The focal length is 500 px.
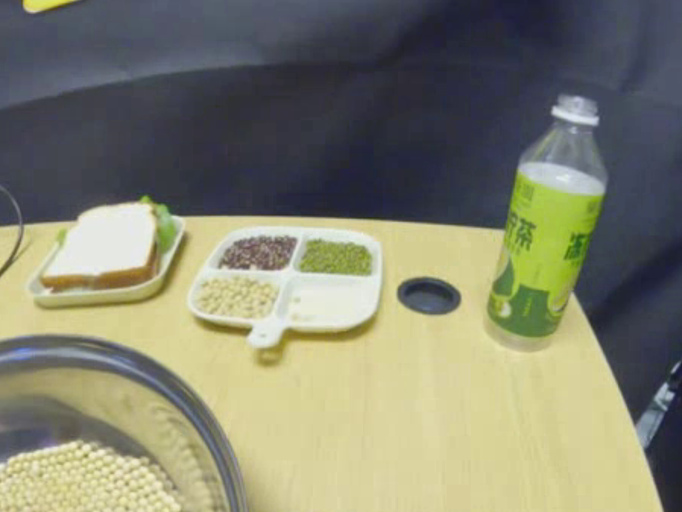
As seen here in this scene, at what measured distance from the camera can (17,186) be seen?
26.38 inches

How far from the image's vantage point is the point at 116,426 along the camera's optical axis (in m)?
0.245

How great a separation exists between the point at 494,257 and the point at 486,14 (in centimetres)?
36.7

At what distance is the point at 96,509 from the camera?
210mm

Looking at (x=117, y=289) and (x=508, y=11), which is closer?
(x=117, y=289)

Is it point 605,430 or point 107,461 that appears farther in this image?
point 605,430

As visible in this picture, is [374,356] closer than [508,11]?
Yes

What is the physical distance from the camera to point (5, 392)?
0.791 feet

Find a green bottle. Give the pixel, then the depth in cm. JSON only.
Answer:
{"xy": [546, 243], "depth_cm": 31.6}

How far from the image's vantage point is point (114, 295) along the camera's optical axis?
0.411 metres

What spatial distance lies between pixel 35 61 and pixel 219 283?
1.775 ft

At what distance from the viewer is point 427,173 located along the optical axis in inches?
26.30

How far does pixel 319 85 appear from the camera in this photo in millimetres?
613

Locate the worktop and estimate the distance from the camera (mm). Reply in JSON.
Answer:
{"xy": [447, 442], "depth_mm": 281}

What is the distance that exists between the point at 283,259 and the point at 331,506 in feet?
0.913

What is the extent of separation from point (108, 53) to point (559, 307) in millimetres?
657

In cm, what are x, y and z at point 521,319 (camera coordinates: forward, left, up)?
(35.2, -13.8, -5.0)

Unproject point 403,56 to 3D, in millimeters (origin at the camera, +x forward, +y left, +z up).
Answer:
(587, -79, 298)

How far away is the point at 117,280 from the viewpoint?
1.356 ft
